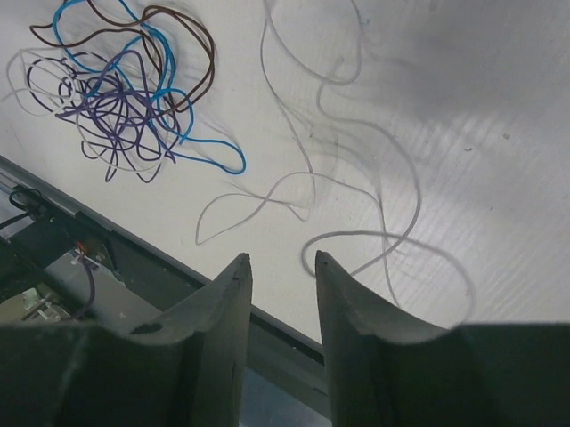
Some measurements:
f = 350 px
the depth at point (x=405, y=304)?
Point (x=405, y=304) lies at roughly 25.8 centimetres from the camera.
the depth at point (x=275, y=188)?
Point (x=275, y=188) lies at roughly 25.3 centimetres from the camera.
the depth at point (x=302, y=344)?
Point (x=302, y=344) lies at roughly 38.4 centimetres from the camera.
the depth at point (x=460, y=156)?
Point (x=460, y=156) lies at roughly 17.2 centimetres from the camera.
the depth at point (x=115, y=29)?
Point (x=115, y=29) lies at roughly 23.6 centimetres from the camera.
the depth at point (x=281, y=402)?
Point (x=281, y=402) lies at roughly 52.5 centimetres from the camera.
